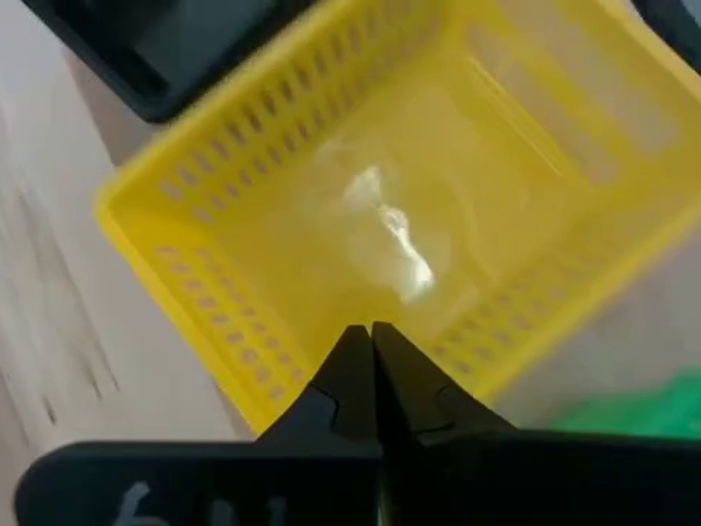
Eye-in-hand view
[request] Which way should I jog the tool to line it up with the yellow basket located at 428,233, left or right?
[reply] right
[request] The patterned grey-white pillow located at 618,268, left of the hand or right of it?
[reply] No patterned grey-white pillow in this image
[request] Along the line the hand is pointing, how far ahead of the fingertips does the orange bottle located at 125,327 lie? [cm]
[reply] Not in the image
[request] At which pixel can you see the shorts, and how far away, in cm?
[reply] Shorts not visible
